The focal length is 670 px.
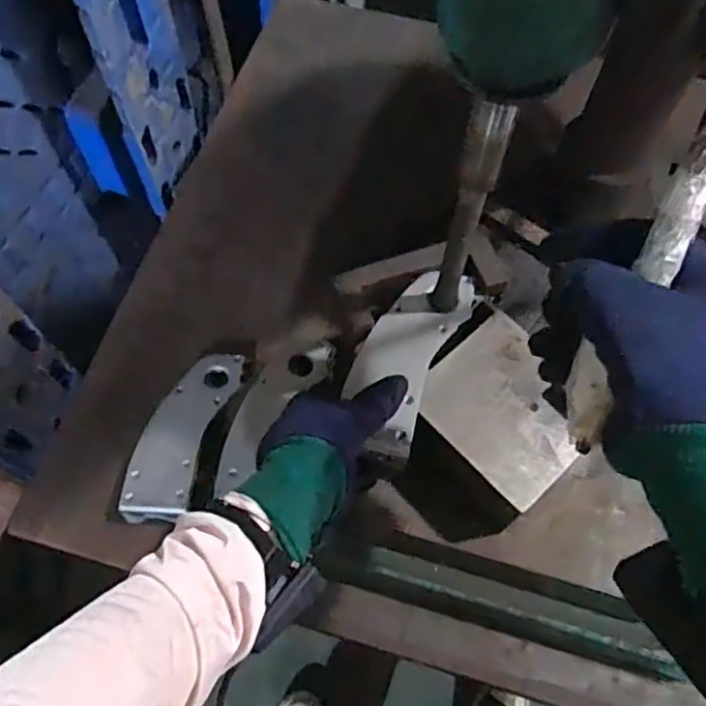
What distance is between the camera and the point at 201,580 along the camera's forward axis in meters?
0.393

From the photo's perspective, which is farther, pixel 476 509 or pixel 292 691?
pixel 292 691

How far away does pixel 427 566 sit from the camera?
0.580 m

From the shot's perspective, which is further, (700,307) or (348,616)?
(348,616)

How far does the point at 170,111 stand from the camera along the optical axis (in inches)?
37.74

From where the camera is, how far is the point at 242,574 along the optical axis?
0.401 metres

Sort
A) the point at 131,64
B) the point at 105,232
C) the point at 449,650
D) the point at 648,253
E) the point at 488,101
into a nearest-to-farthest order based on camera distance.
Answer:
the point at 648,253, the point at 488,101, the point at 449,650, the point at 131,64, the point at 105,232

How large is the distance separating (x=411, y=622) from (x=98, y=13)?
72.3cm

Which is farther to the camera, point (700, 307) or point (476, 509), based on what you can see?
point (476, 509)

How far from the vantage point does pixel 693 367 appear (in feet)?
0.856

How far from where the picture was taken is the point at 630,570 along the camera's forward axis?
1.103 feet

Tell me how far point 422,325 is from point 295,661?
3.025 feet

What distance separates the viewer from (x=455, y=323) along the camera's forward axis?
21.62 inches

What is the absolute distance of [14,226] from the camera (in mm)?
910

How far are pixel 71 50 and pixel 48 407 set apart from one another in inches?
18.95

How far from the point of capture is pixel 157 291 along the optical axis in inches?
28.91

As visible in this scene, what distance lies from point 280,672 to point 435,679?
287mm

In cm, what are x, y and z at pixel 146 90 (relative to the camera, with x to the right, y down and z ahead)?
(-27.4, -34.9, 88.6)

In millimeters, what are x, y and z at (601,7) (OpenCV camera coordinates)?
(103, -144, 277)

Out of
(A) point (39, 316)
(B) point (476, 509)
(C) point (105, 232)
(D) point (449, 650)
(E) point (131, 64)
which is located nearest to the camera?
(B) point (476, 509)

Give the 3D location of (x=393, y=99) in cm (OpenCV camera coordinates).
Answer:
(4.9, -31.0, 81.3)

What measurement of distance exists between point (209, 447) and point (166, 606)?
10.22 inches

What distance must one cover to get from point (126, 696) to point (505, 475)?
0.958ft
